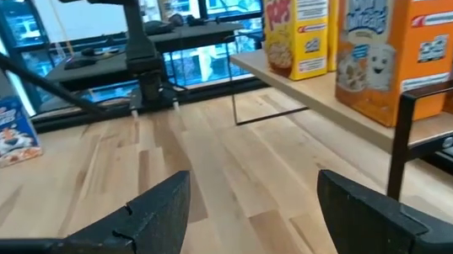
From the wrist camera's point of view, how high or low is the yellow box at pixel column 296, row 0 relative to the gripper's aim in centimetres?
Should be 8.6 cm up.
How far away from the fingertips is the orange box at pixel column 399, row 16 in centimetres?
roughly 13.9 cm
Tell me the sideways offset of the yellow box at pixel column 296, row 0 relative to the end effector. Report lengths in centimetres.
It comes to 5.6 cm to the right.
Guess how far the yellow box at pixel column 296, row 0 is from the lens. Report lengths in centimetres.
Maybe 27.7 cm.
